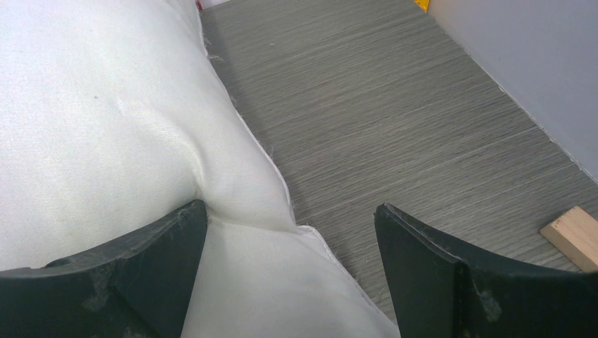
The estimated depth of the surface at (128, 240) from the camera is 0.094 metres.
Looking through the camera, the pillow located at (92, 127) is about 0.142 metres away.
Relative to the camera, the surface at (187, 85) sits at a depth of 0.158 metres.
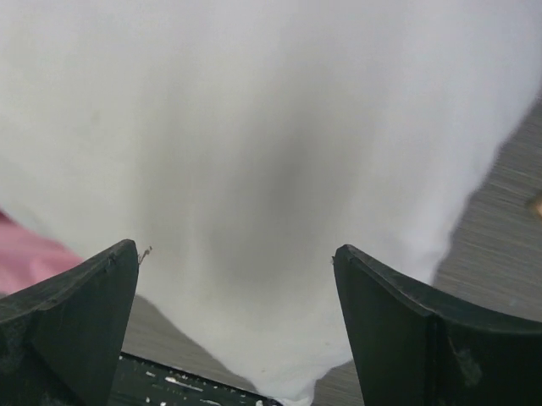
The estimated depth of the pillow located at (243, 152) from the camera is 0.243 metres.
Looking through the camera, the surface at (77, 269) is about 0.104 metres away.
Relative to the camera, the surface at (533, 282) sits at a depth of 0.399 metres.
